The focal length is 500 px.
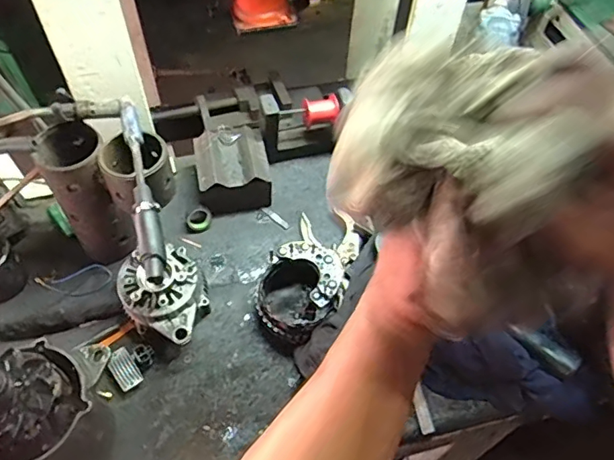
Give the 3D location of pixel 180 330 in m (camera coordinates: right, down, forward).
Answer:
(-0.181, 0.144, 0.711)

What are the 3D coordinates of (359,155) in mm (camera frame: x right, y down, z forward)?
(27, -38, 256)

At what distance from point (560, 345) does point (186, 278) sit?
21.23 inches

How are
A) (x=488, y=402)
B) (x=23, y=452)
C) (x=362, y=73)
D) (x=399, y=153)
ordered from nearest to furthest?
1. (x=399, y=153)
2. (x=23, y=452)
3. (x=488, y=402)
4. (x=362, y=73)

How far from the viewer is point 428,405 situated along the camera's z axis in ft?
2.303

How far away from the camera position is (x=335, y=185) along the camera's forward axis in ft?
0.846

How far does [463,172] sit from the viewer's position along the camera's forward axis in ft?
0.796

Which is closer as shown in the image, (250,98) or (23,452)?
(23,452)

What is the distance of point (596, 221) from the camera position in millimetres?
257

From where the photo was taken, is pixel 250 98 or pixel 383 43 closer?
pixel 250 98

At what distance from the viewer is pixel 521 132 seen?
0.782ft

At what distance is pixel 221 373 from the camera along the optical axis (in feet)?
2.428

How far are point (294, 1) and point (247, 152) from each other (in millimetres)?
432

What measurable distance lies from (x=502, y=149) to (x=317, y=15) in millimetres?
2726

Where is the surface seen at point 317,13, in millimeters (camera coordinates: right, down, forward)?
(57, -1176, 2718)

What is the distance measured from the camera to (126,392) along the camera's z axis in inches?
28.02

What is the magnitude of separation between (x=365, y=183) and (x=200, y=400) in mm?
573

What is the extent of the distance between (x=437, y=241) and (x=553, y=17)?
1.526m

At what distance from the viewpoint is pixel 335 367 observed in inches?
13.02

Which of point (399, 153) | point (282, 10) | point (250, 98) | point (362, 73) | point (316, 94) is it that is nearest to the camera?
point (399, 153)

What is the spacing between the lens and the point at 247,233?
870mm

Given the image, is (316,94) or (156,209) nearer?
(156,209)

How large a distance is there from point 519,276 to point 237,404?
543 mm
